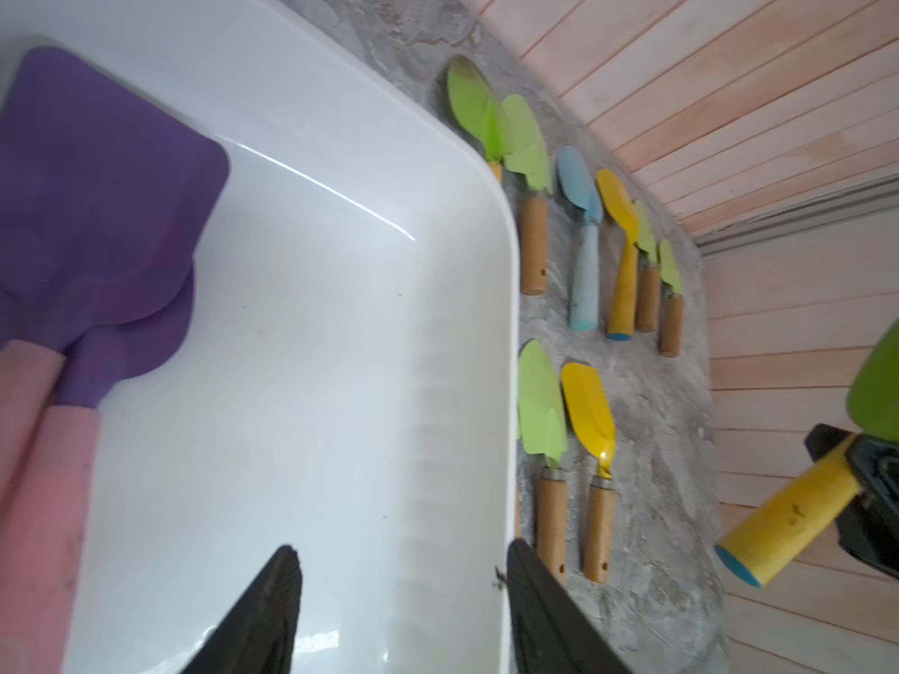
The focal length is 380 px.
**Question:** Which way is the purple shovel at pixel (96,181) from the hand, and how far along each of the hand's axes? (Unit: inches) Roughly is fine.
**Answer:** Left 5 inches, up 3 inches and forward 4 inches.

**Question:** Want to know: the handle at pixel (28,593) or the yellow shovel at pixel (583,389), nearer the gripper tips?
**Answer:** The handle.

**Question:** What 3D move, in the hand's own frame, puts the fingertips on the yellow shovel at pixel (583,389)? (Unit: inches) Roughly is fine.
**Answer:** Right 7 inches, down 4 inches and forward 9 inches.

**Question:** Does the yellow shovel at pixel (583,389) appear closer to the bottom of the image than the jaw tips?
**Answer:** No.

